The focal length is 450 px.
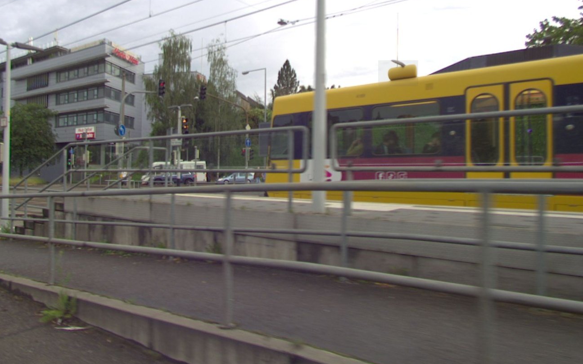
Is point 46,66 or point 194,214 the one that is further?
point 46,66

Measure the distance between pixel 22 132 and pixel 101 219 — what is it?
179 ft

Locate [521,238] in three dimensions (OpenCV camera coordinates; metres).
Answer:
(1.66, 0.40, 3.57)

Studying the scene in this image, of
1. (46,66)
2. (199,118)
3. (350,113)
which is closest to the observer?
(350,113)

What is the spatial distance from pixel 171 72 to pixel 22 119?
64.7ft

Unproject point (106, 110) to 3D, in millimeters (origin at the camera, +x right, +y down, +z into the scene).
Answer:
(-26493, -9798, 60876)

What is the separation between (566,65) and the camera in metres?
8.45

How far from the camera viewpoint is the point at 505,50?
9413mm

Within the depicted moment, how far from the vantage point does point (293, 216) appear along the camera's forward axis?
4.69m

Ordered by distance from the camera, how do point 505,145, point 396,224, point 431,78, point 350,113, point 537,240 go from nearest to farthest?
point 537,240
point 396,224
point 505,145
point 431,78
point 350,113

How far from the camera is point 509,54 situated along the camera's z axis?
9.30 metres

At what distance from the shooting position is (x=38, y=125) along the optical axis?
2126 inches

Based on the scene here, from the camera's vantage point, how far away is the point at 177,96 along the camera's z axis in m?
53.4

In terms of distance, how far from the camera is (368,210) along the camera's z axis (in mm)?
5263

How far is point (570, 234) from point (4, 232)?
30.7 ft

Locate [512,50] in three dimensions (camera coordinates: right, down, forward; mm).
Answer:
(4231, -2488, 9272)

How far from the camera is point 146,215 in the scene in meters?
6.05

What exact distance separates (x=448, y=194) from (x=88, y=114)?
209 ft

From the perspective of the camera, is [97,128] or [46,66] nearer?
[97,128]

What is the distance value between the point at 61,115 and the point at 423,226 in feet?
240

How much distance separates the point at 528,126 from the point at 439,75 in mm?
1914

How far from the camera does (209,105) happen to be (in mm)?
53766

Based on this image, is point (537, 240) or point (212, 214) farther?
point (212, 214)
